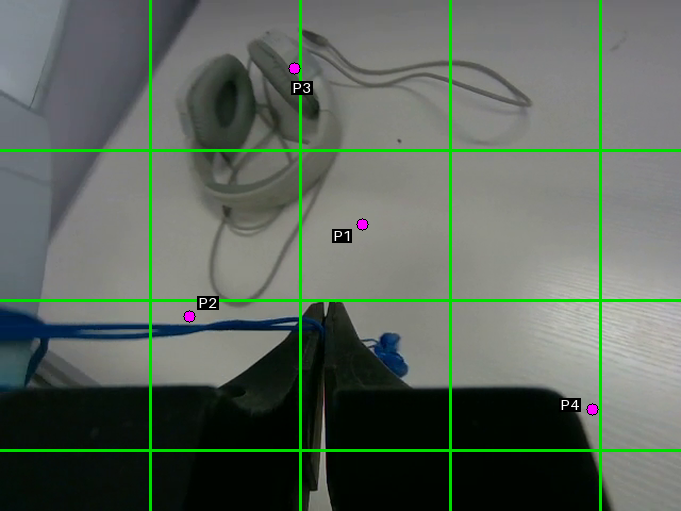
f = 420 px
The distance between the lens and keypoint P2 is 46.7 centimetres.
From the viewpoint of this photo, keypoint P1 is 43.1 centimetres away.
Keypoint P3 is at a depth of 44.2 centimetres.
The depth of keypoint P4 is 29.9 centimetres.
